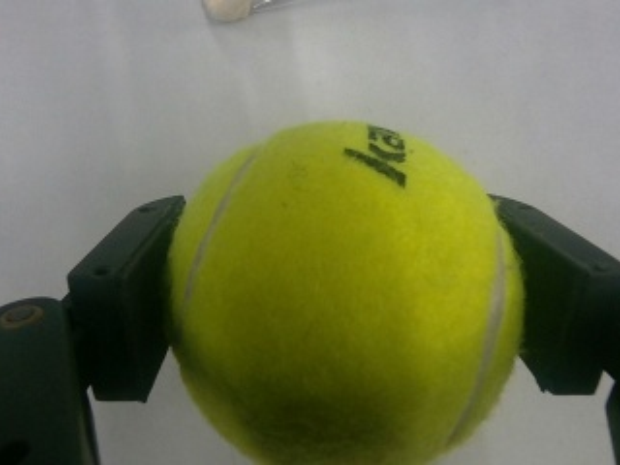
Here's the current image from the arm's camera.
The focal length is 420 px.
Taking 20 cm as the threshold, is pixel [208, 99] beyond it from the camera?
No
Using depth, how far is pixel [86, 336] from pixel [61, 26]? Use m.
0.093
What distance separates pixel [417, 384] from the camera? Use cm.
6.2
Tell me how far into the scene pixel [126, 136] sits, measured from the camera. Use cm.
11.5
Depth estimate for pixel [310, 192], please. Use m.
0.068
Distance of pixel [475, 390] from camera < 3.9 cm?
No
